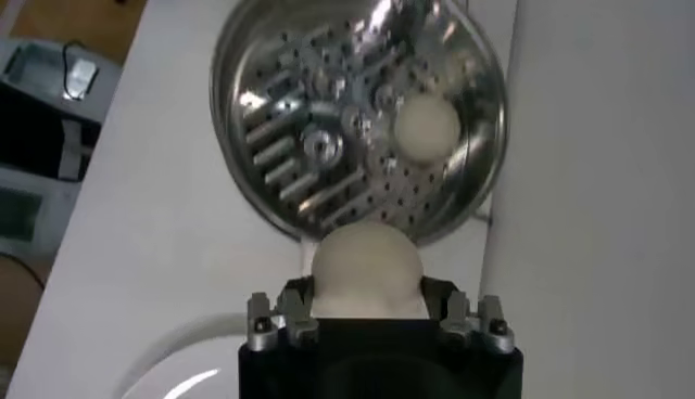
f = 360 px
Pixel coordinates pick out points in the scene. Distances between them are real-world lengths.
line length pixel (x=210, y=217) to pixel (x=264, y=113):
19.0 cm
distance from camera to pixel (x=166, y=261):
47.5 cm
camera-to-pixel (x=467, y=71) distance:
39.6 cm
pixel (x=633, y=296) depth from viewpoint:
57.0 cm
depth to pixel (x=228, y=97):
35.6 cm
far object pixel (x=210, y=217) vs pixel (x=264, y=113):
pixel (x=210, y=217)
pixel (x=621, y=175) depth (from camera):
61.4 cm
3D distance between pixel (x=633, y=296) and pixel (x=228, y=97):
67.0 cm
